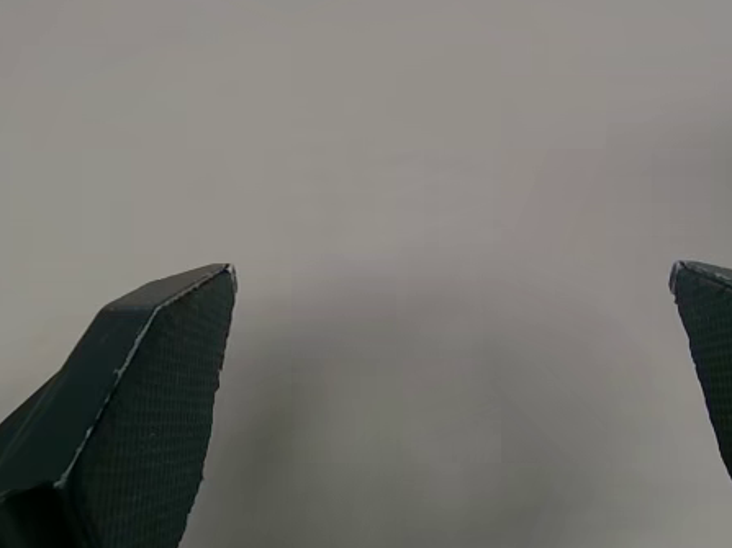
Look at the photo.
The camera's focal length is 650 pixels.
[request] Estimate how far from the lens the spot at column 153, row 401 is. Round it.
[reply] Roughly 7 cm
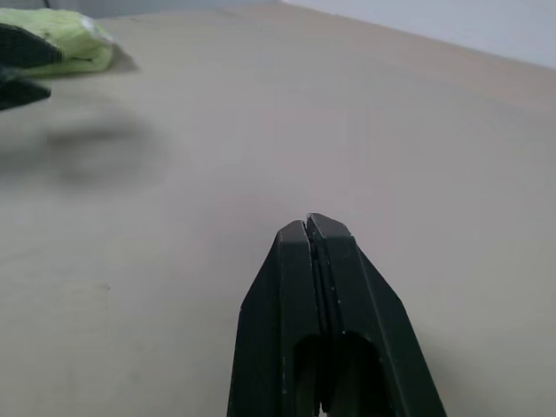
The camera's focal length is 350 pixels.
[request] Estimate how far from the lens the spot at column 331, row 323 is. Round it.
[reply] Roughly 6 cm
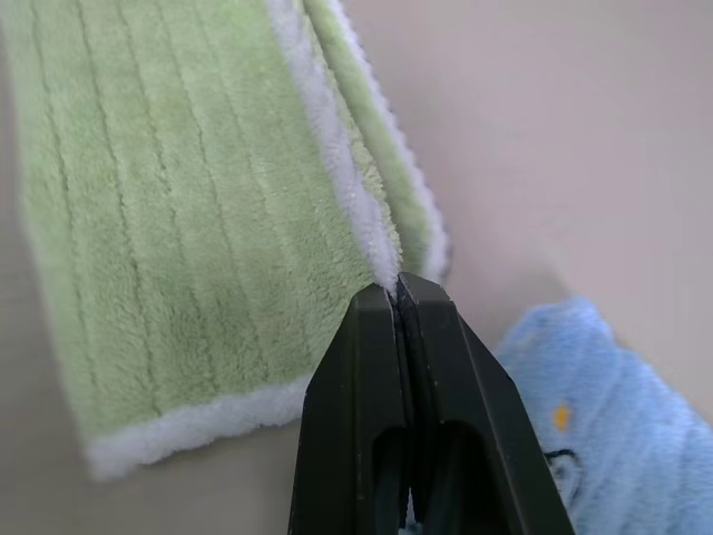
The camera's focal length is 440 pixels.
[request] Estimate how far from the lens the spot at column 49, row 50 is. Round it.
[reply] Roughly 13 cm
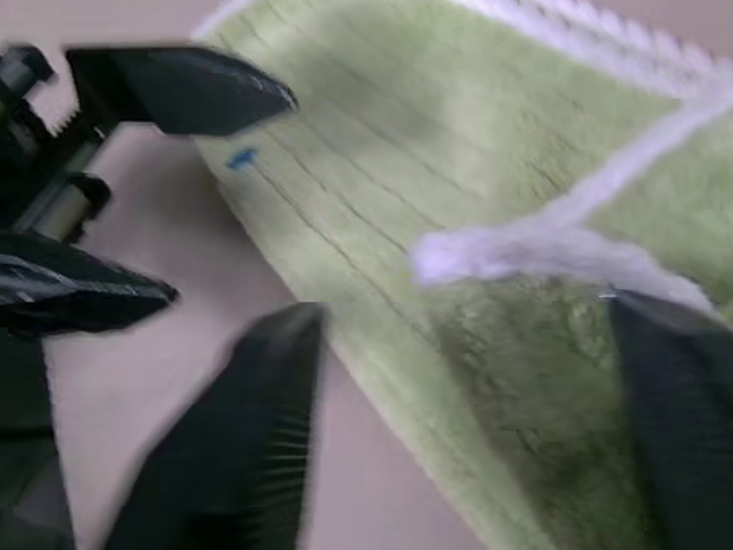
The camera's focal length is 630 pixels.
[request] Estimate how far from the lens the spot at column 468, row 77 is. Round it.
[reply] Roughly 18 cm
